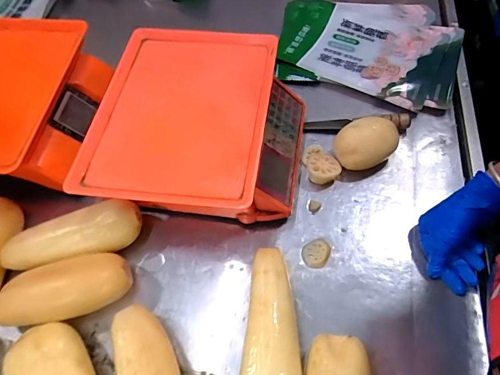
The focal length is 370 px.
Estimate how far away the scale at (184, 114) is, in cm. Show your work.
Edge pixels: (66, 178), (299, 176)
Real size ≈ 35.3 cm
Apparent size = √((299 - 66)² + (178 - 176)²) = 233 px
Depth = focal length · real size / apparent size = 370 · 35.3 / 233 = 56.1 cm
